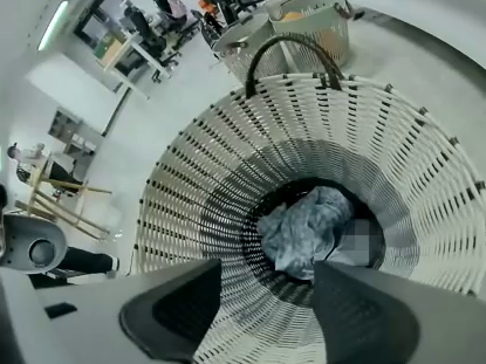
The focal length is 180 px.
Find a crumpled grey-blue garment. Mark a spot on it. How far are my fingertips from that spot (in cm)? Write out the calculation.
Where the fingertips would meet: pixel (255, 258), depth ≈ 10.7 cm
Crumpled grey-blue garment: pixel (306, 228), depth ≈ 43.6 cm
Ahead = object depth - fingertip depth = 43.6 - 10.7 = 32.9 cm
Right of the fingertips ≈ 10.9 cm
Down from the fingertips ≈ 8.4 cm
Total distance = sqrt(ahead^2 + right^2 + down^2) = sqrt(32.9^2 + 10.9^2 + 8.4^2) = 35.7 cm
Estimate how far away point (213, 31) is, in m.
1.195
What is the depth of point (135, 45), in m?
1.595
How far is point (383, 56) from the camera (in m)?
0.659
